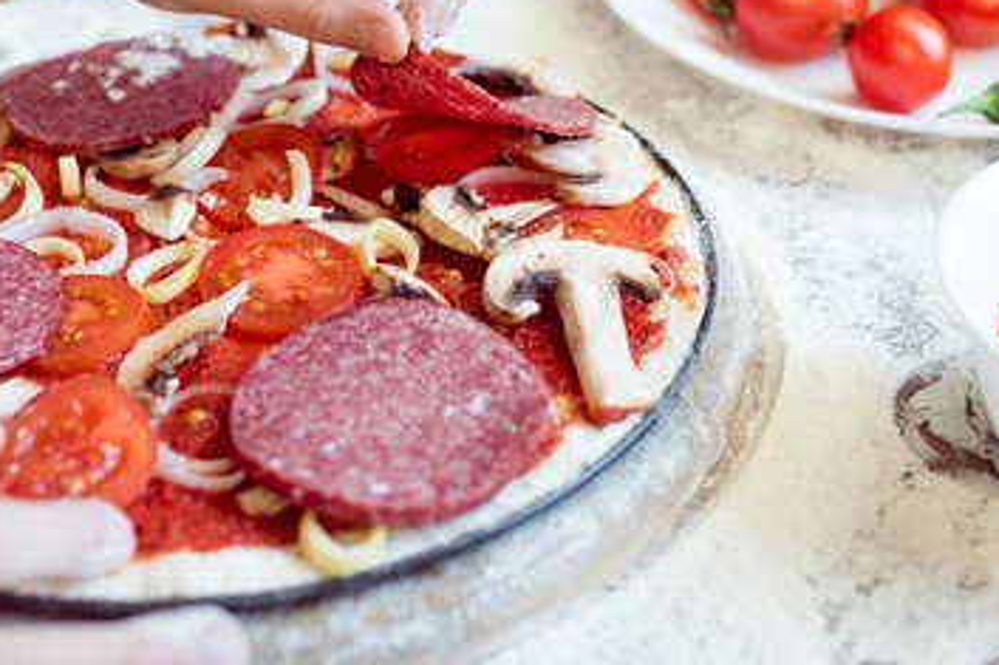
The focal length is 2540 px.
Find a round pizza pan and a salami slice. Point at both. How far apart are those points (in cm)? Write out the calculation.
Round pizza pan: at (434, 564), depth ≈ 64.6 cm
Salami slice: at (391, 414), depth ≈ 66.0 cm
Gap in the image plane ≈ 3.8 cm
Depth gap = 66.0 - 64.6 = 1.4 cm
Distance = √(gap in the image plane² + depth gap²) = √(3.8² + 1.4²) = 4.0 cm
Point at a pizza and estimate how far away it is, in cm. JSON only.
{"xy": [241, 298], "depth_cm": 70.6}
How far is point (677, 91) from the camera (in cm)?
86.2
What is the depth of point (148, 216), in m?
0.741
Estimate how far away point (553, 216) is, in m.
0.742
